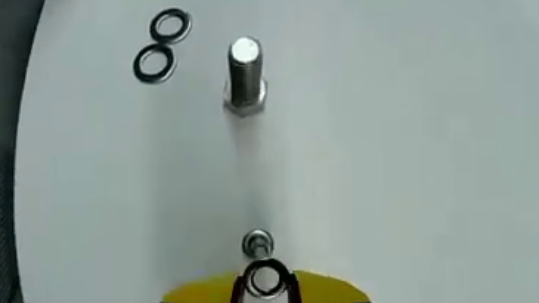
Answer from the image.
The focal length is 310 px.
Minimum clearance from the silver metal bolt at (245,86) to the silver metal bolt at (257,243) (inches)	3
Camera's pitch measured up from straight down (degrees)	14
